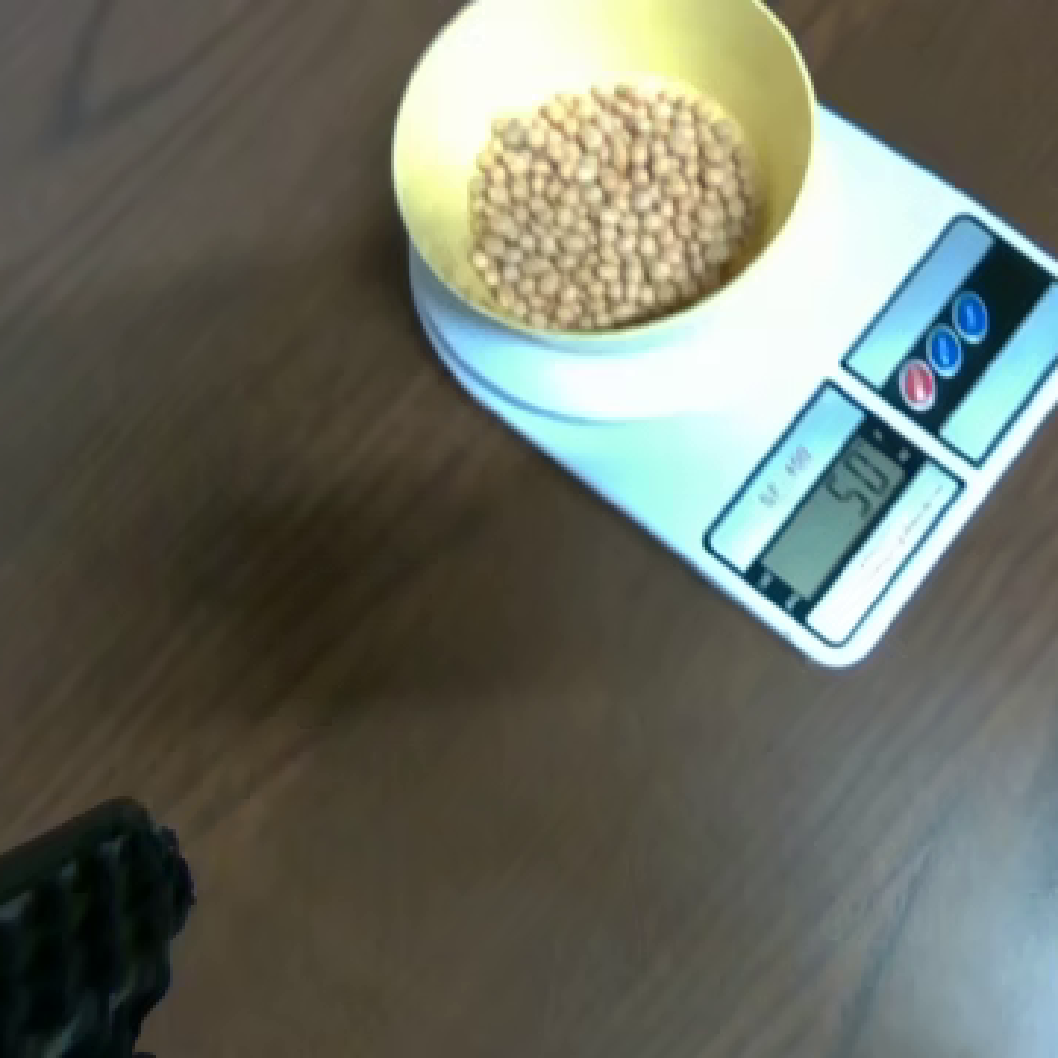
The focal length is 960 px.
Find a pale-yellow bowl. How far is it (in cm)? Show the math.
Pixel: (524, 48)
Edge pixels: (395, 174), (806, 174)
Span in pixels = 806 − 395 = 411 px
Real span ≈ 11.7 cm
Depth = focal length × real span ÷ span in pixels = 960 × 11.7 ÷ 411 = 27.3 cm
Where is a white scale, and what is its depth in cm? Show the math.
Pixel: (806, 439)
Edge pixels: (607, 498), (874, 143)
Span in pixels = √((874 − 607)² + (498 − 143)²) = 444 px
Real span ≈ 15.0 cm
Depth = focal length × real span ÷ span in pixels = 960 × 15.0 ÷ 444 = 32.4 cm
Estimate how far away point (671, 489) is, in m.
0.30
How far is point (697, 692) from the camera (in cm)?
31.0
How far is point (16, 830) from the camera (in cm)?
32.6
